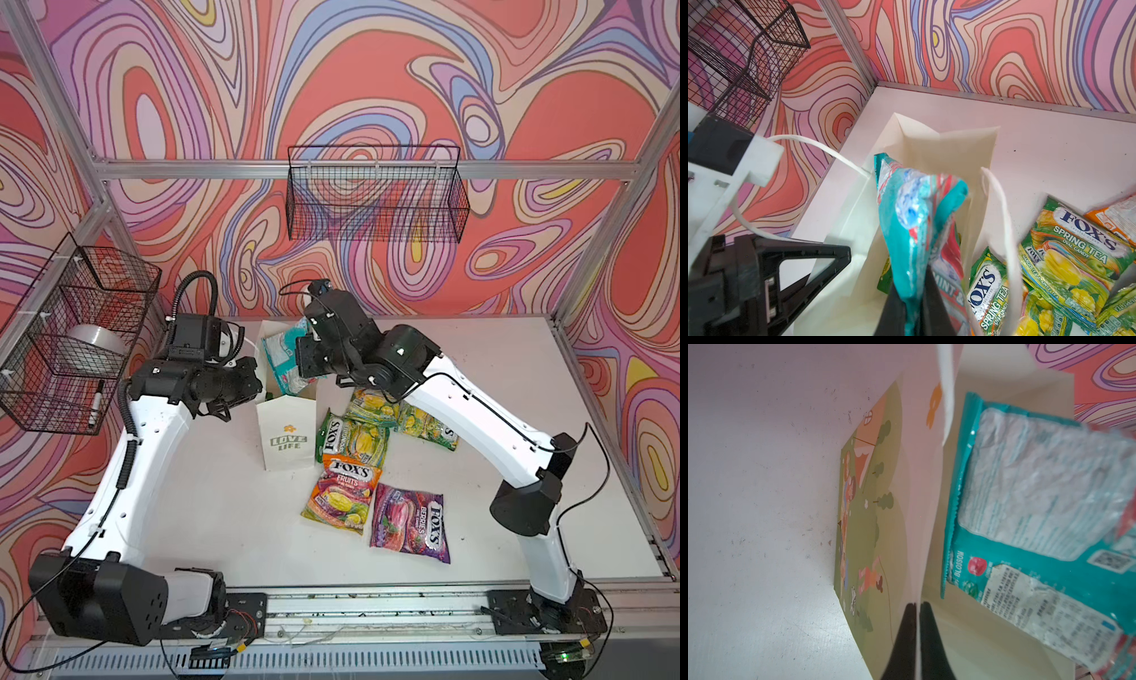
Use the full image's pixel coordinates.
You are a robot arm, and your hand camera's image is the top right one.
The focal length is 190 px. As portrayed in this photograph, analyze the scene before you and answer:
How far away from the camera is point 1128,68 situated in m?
0.358

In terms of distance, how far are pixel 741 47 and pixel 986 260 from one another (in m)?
0.601

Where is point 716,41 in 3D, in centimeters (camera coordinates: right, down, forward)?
(-34.7, -21.3, 33.6)

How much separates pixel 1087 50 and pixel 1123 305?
0.401 meters

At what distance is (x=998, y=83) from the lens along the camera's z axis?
1.636 ft

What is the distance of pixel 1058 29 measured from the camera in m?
0.358

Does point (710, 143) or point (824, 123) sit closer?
point (710, 143)

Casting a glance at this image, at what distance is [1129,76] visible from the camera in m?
0.368

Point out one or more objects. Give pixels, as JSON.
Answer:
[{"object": "teal-white packet", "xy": [914, 210]}]

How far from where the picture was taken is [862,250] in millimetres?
206

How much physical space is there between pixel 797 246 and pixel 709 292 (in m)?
0.058

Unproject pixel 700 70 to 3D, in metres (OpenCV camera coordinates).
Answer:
(-0.371, -0.161, 0.331)

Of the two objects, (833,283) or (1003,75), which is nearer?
(833,283)

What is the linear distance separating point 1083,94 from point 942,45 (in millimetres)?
339

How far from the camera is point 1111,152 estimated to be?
1.254 feet

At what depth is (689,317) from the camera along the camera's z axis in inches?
3.53

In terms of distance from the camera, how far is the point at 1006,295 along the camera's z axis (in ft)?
1.023

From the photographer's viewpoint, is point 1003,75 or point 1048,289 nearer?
point 1048,289
